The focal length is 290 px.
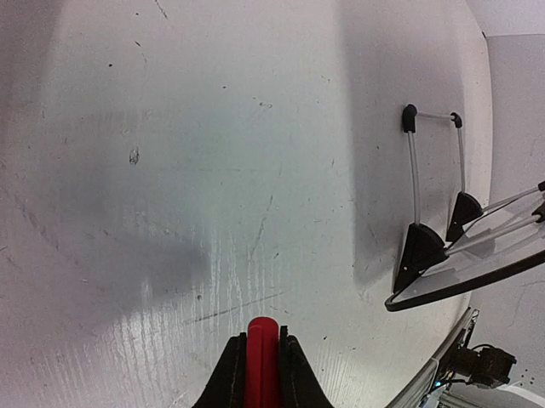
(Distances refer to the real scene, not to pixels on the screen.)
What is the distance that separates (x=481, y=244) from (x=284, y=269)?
17.7 cm

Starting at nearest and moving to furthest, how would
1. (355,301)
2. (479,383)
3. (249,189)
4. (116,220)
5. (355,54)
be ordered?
(116,220) < (249,189) < (355,54) < (355,301) < (479,383)

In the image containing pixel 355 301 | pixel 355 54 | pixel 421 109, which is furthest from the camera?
pixel 421 109

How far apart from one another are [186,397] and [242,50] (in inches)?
6.82

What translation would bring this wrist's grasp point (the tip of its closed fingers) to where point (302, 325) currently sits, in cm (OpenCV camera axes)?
(2.3, 2.8, 7.5)

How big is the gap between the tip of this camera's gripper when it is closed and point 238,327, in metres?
0.048

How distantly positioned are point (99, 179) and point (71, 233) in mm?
22

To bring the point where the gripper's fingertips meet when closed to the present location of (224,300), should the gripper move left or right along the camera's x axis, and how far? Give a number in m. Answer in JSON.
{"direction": "left", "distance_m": 0.020}

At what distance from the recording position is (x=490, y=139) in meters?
0.528

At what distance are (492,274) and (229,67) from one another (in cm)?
17.5

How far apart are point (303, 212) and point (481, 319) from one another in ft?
2.546

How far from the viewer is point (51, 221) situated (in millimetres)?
82

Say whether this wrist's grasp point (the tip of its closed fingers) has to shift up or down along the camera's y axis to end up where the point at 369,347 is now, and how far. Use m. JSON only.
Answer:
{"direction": "down", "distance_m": 0.088}

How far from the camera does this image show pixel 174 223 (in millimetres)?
112

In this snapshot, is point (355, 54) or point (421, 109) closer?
point (355, 54)

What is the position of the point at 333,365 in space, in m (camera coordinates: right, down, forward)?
(0.055, 0.134, 0.201)

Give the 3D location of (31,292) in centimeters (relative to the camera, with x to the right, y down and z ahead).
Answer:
(-8.5, 3.4, 7.8)

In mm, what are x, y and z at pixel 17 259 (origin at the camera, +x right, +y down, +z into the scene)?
(-87, 21, 74)

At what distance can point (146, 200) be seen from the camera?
103 mm

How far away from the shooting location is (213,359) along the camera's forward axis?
0.428ft

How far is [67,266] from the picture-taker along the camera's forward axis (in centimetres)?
8.7

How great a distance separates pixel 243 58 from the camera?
121mm

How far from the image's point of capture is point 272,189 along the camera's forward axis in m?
0.140

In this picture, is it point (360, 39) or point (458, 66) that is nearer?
point (360, 39)

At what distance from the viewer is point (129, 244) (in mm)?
101

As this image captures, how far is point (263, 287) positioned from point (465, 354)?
62.2cm

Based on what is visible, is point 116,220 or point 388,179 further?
point 388,179
